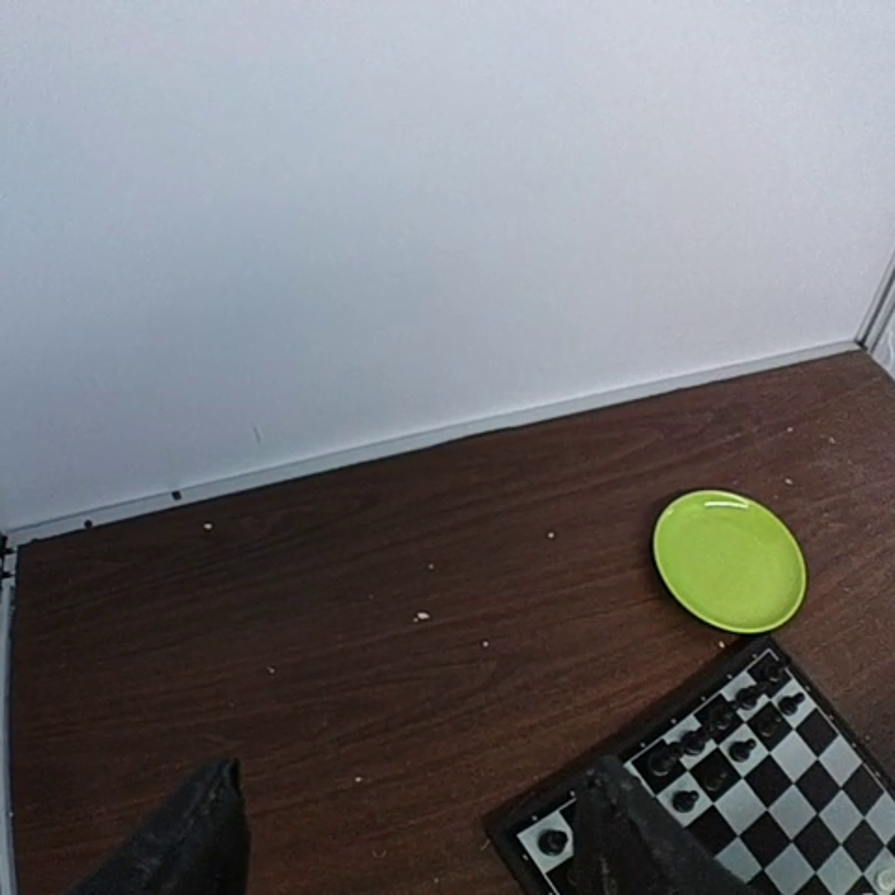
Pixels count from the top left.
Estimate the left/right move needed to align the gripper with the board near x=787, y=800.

Right by 27.5 centimetres.

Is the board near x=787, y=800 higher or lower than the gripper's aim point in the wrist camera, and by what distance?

Down by 27.9 centimetres.

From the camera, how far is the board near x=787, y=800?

35.3 centimetres.

